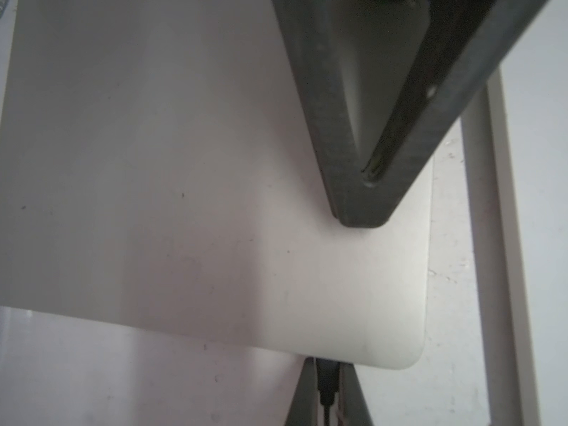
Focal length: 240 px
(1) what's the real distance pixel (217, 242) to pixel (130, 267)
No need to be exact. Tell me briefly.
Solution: ~2 inches
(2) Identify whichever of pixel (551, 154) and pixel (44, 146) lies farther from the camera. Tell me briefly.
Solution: Pixel (44, 146) sits farther back.
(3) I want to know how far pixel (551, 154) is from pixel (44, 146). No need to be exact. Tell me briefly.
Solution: Around 9 inches.
